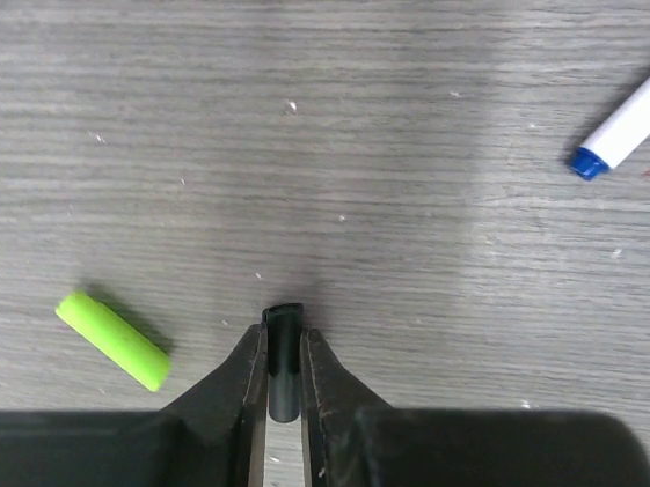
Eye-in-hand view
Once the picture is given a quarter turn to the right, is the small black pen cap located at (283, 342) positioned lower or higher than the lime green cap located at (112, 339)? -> Lower.
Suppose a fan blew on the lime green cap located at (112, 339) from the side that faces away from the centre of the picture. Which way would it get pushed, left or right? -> Right.
